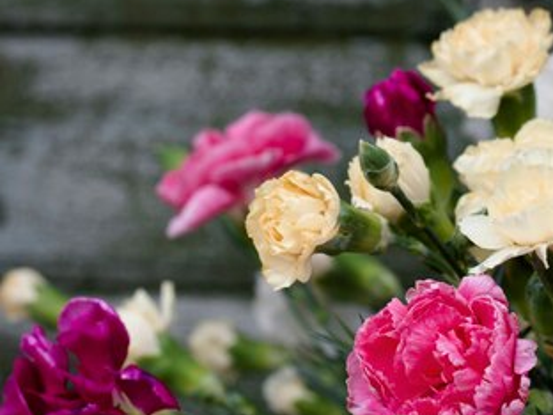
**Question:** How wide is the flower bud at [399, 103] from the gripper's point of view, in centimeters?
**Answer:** 2.0 cm

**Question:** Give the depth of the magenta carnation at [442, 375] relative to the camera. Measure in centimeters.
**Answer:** 48.9 cm

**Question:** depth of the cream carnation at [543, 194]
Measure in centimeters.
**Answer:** 49.8 cm

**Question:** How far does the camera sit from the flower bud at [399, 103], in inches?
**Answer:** 22.8 in

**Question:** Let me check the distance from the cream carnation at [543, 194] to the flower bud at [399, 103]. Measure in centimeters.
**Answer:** 9.3 cm

